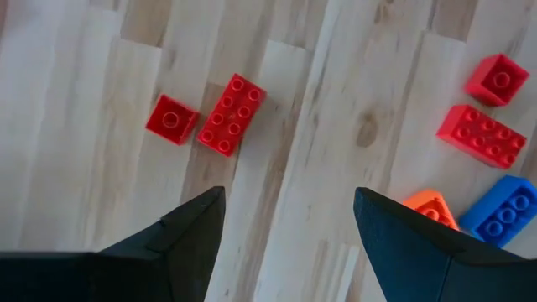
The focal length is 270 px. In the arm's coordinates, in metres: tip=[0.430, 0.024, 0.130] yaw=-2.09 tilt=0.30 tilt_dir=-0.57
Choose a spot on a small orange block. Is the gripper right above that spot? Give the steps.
Small orange block: at (425, 202)
Where the gripper would land: (279, 167)
Error right in the picture: about 0.127 m
Error up in the picture: about -0.029 m
Picture right, in the arm's axes = (cos(yaw), sin(yaw)) = (cos(-2.09), sin(-2.09)) = (-0.496, -0.868)
Picture up, in the arm's axes = (-sin(yaw), cos(yaw)) = (0.868, -0.496)
Move = error right * picture right + error up * picture up = 0.127 * (-0.496, -0.868) + (-0.029) * (0.868, -0.496) = (-0.088, -0.096) m
Goal = tip + move = (0.430, 0.024) + (-0.088, -0.096) = (0.342, -0.072) m
Distance to move = sqrt((-0.088)^2 + (-0.096)^2) = 0.130 m
Lined up (within 0.02 m)? 0.130 >= 0.02, so no
